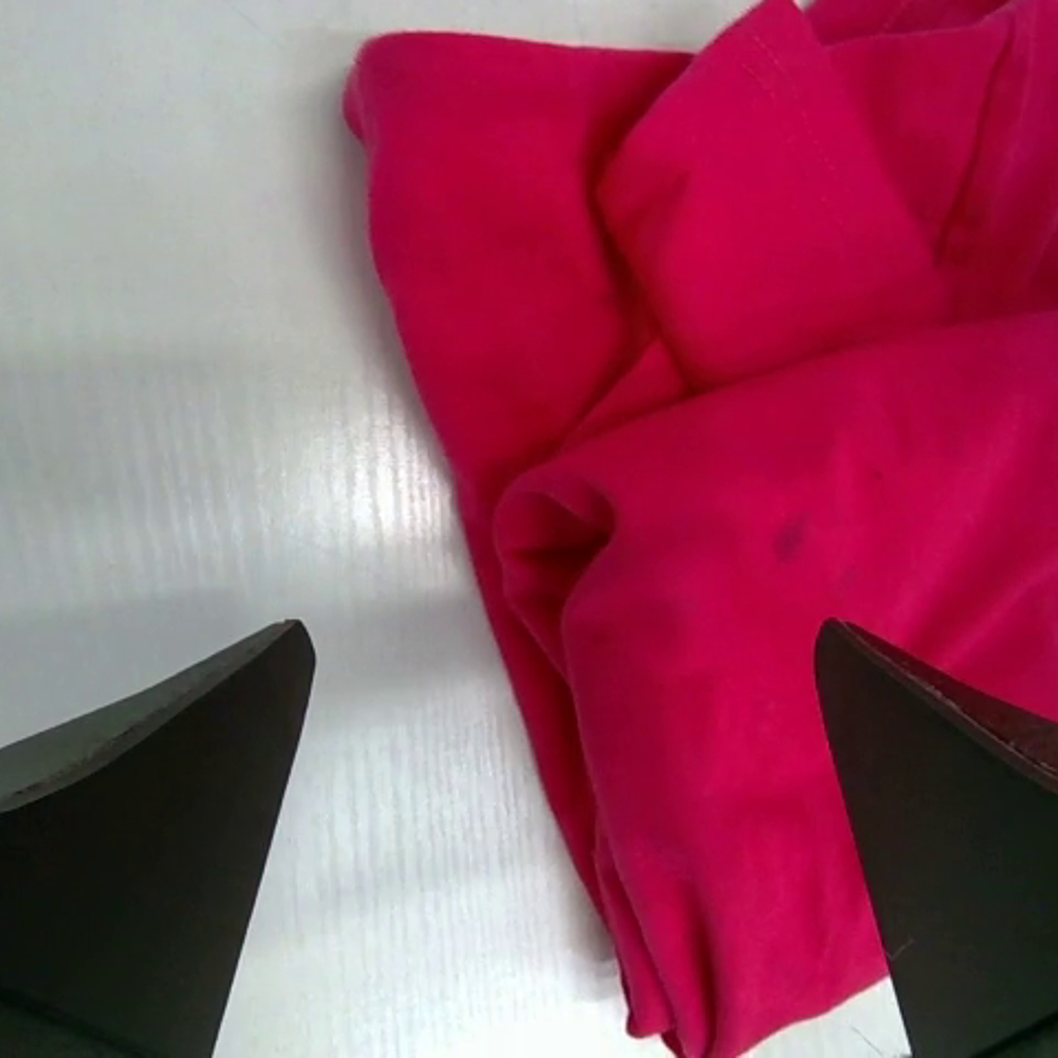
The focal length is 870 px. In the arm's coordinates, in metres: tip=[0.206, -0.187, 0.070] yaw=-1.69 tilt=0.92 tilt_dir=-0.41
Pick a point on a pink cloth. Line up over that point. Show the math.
Pink cloth: at (768, 369)
Where the gripper would land: (477, 610)
Offset right in the picture ~ 0.065 m
Offset up in the picture ~ 0.056 m
Picture right, in the arm's axes = (cos(yaw), sin(yaw)) = (cos(-1.69), sin(-1.69)) = (-0.119, -0.993)
Picture up, in the arm's axes = (-sin(yaw), cos(yaw)) = (0.993, -0.119)
Move = offset right * picture right + offset up * picture up = 0.065 * (-0.119, -0.993) + 0.056 * (0.993, -0.119) = (0.048, -0.071) m
New position = tip + move = (0.206, -0.187) + (0.048, -0.071) = (0.254, -0.258) m
Length of the move = sqrt(0.048**2 + (-0.071)**2) = 0.086 m
Lined up to begin with (within 0.02 m)? 0.086 >= 0.02, so no
